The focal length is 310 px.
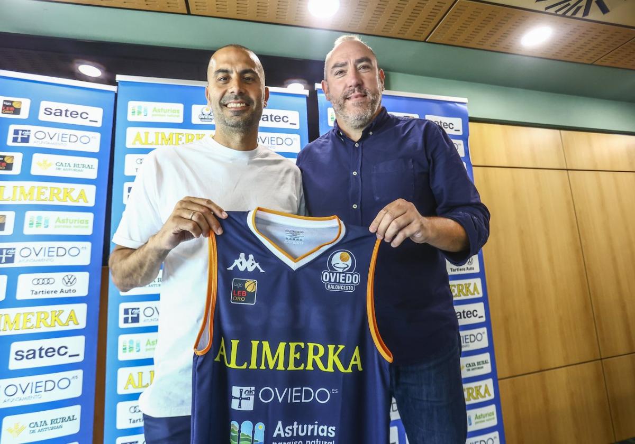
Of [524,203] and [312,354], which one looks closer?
[312,354]

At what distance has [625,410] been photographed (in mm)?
2947

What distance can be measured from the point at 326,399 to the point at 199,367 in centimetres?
35

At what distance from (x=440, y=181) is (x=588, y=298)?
2987mm

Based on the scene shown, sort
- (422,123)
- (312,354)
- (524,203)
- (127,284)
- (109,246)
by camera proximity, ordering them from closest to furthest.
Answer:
(312,354)
(127,284)
(422,123)
(109,246)
(524,203)

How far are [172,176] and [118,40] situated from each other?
162 cm

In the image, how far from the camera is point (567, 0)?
201 cm

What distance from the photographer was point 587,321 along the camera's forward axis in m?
2.97

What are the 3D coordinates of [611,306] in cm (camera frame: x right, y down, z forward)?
(295, 85, 310)

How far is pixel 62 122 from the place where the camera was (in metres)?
1.86

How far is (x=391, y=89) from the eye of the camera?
2699 millimetres

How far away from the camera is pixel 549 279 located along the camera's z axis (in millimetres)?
2904

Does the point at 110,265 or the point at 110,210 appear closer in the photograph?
the point at 110,265

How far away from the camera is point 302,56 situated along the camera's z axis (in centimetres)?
237

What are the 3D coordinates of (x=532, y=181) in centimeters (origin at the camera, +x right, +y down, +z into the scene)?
(212, -40, 303)

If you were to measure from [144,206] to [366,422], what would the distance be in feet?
3.35

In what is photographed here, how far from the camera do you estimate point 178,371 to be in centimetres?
99

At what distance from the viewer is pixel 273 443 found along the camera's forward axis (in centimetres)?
81

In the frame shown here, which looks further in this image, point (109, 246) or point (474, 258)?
point (474, 258)

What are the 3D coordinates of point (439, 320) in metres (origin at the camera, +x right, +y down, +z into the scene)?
(0.44, 0.36, 1.12)

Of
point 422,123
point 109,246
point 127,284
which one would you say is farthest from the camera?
point 109,246

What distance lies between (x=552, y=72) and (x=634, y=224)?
6.47ft

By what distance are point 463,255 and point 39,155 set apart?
2313 millimetres
